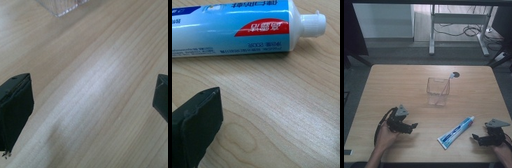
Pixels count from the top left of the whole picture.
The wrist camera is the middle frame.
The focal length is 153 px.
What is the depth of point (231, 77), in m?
0.12
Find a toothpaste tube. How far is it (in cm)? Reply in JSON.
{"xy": [215, 29], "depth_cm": 10.5}
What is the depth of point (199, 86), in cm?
11.7
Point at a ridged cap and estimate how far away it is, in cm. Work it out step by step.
Pixel: (313, 24)
Endpoints: (301, 23), (325, 23)
Size in pixels = 325 − 301 = 24 px
Real size ≈ 1.8 cm
Depth = focal length × real size / size in pixels = 153 × 1.8 / 24 = 11.5 cm
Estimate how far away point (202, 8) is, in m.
0.11
